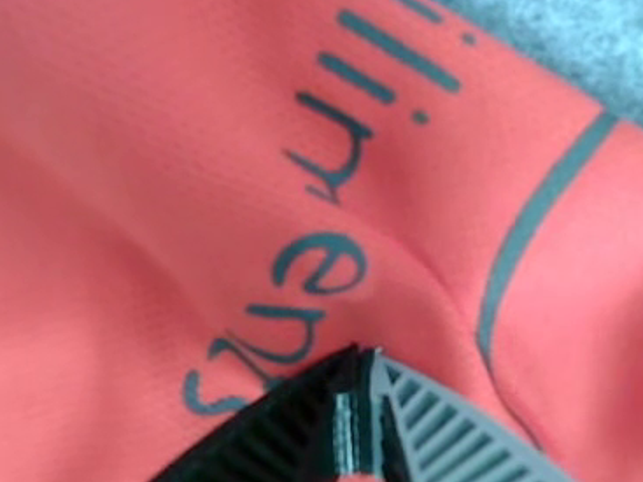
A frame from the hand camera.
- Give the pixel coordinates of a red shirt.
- column 107, row 99
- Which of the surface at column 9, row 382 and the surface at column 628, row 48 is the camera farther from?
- the surface at column 9, row 382
